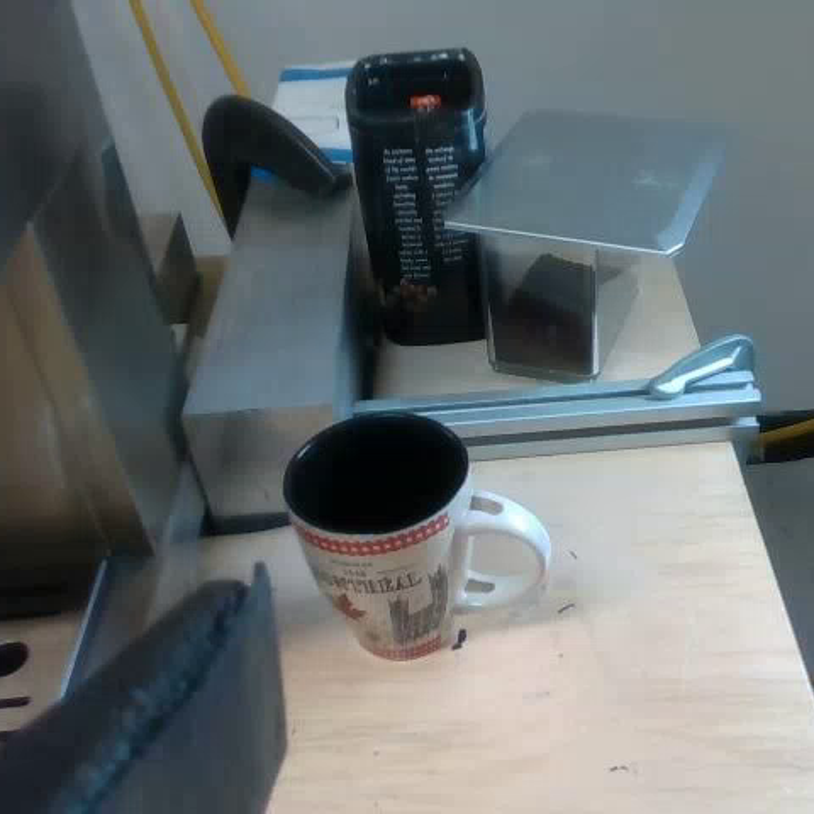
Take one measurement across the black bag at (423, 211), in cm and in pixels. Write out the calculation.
Actual span ≈ 18.6 cm
Edges: (411, 53), (434, 342)
Span in pixels = √((434 - 411)² + (342 - 53)²) = 290 px
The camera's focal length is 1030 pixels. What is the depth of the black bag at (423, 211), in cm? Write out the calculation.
Distance = focal length · actual span / span in pixels = 1030 · 18.6 / 290 = 66.1 cm
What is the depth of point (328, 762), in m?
0.46
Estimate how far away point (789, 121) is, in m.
1.25
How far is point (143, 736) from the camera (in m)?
0.07
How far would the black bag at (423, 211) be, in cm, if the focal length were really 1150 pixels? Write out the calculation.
Distance = focal length · actual span / span in pixels = 1150 · 18.6 / 290 = 73.8 cm
